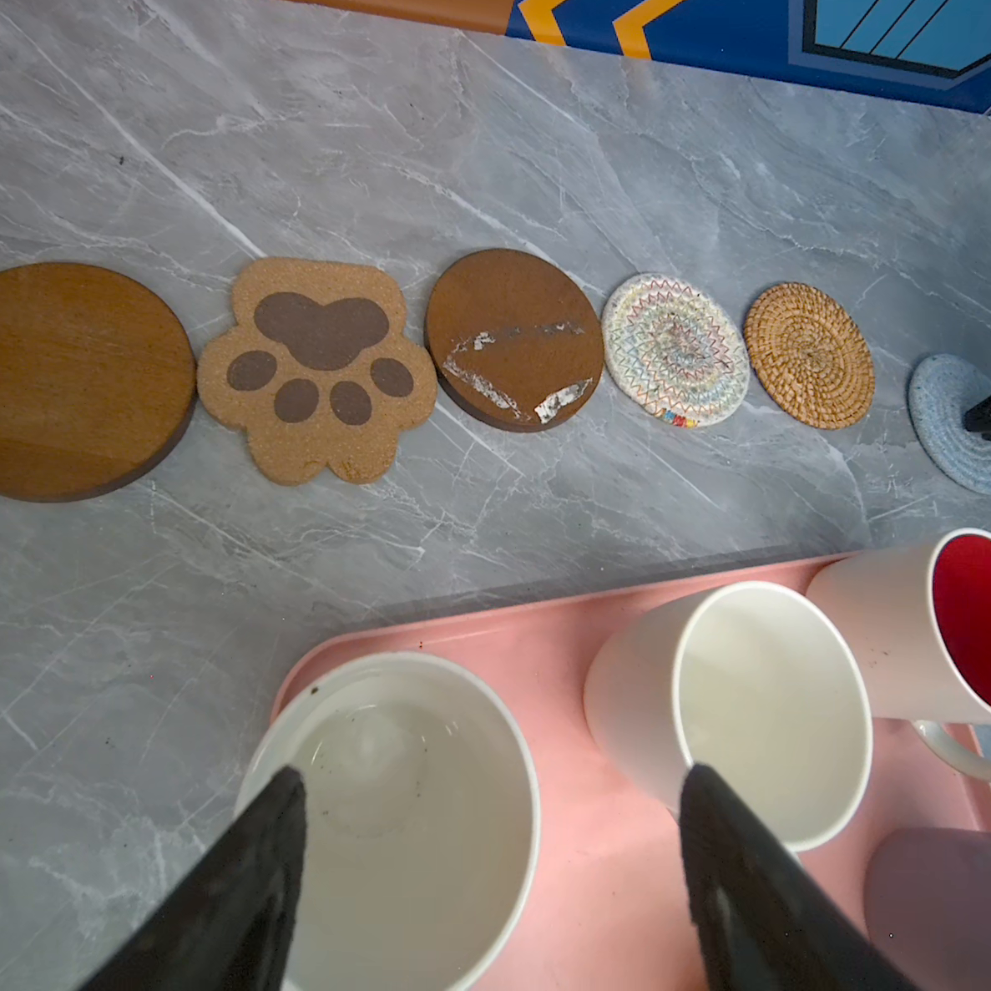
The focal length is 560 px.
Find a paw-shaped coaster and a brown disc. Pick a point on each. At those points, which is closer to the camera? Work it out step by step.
Paw-shaped coaster: at (318, 376), depth ≈ 29.2 cm
Brown disc: at (51, 362), depth ≈ 25.5 cm
Compare the depths: 25.5 < 29.2
Closer: brown disc
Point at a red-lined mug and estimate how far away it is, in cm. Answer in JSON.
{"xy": [986, 634], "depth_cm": 29.6}
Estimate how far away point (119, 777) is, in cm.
22.4
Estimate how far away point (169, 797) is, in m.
0.23
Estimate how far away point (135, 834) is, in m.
0.22
